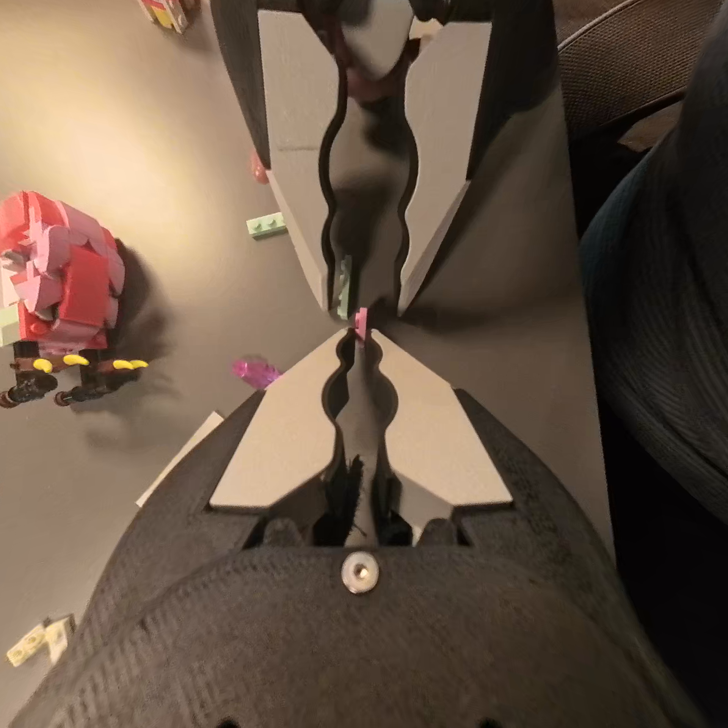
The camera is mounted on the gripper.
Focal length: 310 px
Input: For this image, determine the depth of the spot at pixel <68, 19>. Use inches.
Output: 7.2 in.
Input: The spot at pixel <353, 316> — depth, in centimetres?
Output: 16.0 cm.
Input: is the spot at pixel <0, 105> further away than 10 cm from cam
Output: Yep.
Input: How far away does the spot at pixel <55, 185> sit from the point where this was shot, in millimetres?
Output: 170 mm.
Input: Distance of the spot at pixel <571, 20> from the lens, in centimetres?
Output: 88.9 cm.
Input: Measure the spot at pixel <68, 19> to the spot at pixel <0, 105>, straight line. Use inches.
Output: 2.6 in.
